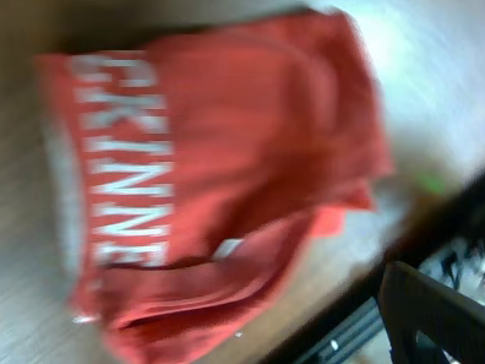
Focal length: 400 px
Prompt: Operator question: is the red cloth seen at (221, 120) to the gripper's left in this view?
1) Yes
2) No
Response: 2

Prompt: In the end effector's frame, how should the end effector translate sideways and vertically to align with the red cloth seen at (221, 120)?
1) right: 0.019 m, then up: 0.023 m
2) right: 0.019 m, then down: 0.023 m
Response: 2

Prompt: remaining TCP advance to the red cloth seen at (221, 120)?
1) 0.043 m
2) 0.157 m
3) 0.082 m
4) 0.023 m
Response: 2

